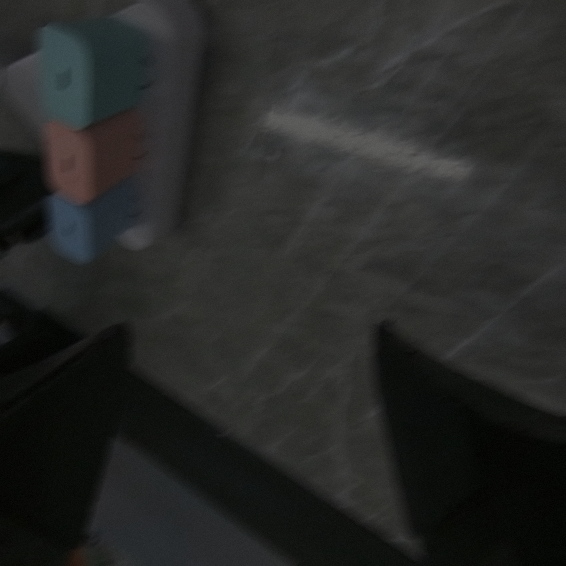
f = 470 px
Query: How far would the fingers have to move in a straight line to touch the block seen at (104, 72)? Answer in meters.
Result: 0.142 metres
